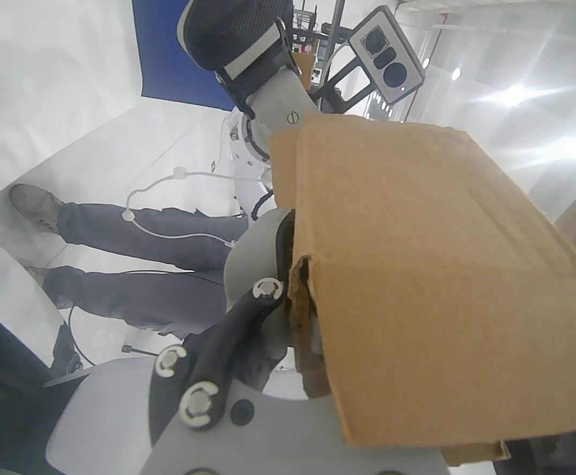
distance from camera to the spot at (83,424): 37.0 cm
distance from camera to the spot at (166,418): 6.2 cm
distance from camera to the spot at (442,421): 5.2 cm
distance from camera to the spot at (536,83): 385.3 cm
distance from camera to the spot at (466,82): 514.6 cm
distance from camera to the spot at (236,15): 11.4 cm
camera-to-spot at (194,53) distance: 12.0 cm
